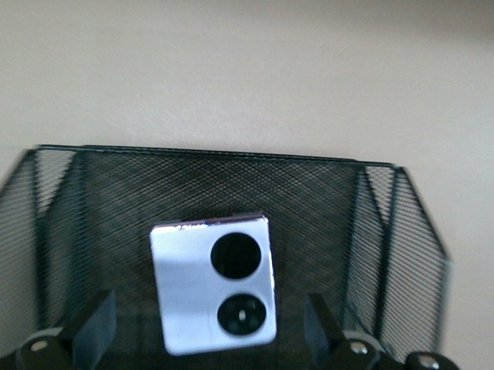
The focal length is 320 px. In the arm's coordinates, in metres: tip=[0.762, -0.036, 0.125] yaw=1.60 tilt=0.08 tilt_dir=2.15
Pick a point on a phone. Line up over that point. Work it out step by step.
Phone: at (212, 284)
Spot straight below the gripper: (211, 272)
Offset right in the image ≈ 0.001 m
Offset up in the image ≈ -0.008 m
Image right, in the arm's axes = (cos(yaw), sin(yaw)) = (cos(1.60), sin(1.60)) = (-0.029, 1.000)
Image up, in the arm's axes = (-sin(yaw), cos(yaw)) = (-1.000, -0.029)
Move = offset right × image right + offset up × image up = 0.001 × (-0.029, 1.000) + (-0.008) × (-1.000, -0.029) = (0.008, 0.001) m
New position = tip + move = (0.762, -0.036) + (0.008, 0.001) = (0.770, -0.035) m
Distance to move = √(0.008² + 0.001²) = 0.008 m
Lined up before the move (within 0.02 m)? 0.008 < 0.02, so yes
